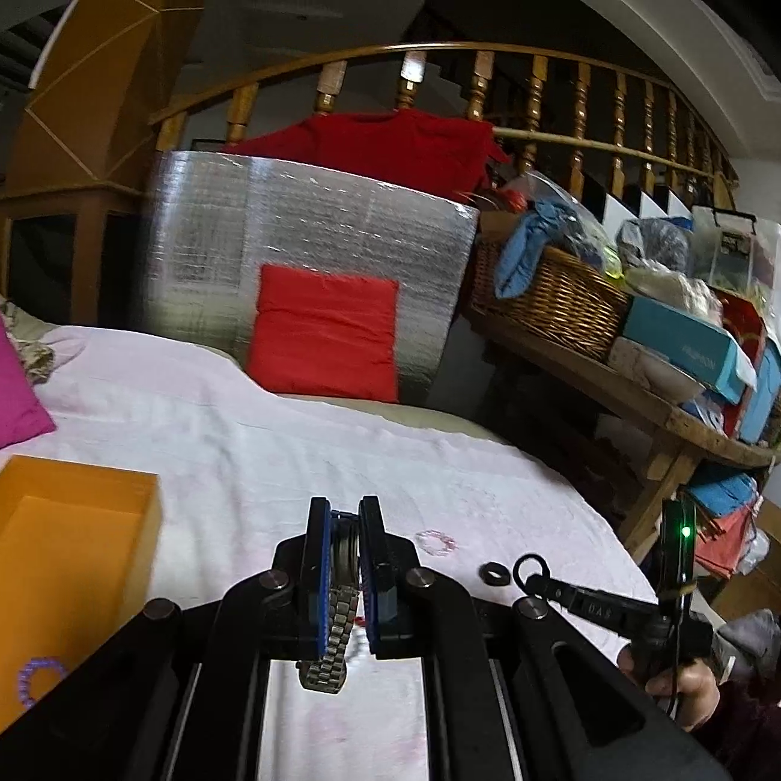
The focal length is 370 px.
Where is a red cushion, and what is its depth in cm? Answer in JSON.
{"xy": [327, 334], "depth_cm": 95.5}
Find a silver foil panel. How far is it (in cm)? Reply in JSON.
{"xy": [303, 229], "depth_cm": 98.1}
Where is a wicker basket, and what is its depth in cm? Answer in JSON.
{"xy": [548, 301], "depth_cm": 72.1}
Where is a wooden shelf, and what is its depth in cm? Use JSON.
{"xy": [638, 397], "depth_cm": 47.5}
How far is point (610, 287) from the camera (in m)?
0.650
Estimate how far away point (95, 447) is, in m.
0.472
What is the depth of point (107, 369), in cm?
61.2
